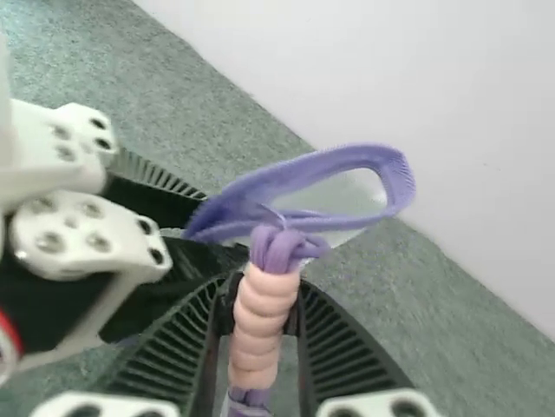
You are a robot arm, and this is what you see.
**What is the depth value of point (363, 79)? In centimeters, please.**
44.8 centimeters

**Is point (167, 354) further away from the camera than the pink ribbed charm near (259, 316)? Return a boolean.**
False

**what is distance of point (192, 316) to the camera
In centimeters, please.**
10.4 centimeters

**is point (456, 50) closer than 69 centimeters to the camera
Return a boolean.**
True

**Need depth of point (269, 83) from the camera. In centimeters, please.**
50.9 centimeters

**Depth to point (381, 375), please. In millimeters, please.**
83 millimeters

